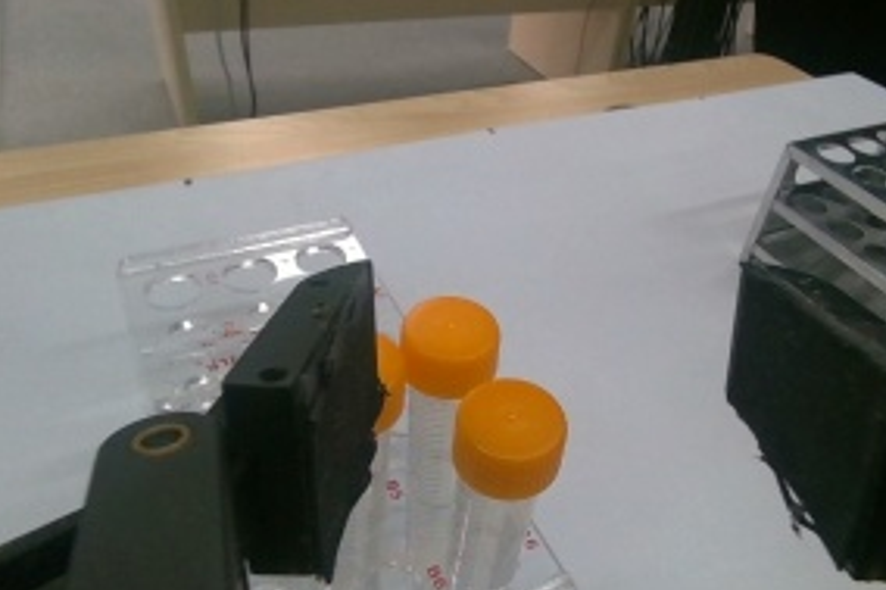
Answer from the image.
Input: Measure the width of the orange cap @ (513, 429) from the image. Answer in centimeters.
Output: Around 2.0 centimeters across.
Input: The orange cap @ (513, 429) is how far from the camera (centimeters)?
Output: 12.3 centimeters from the camera.
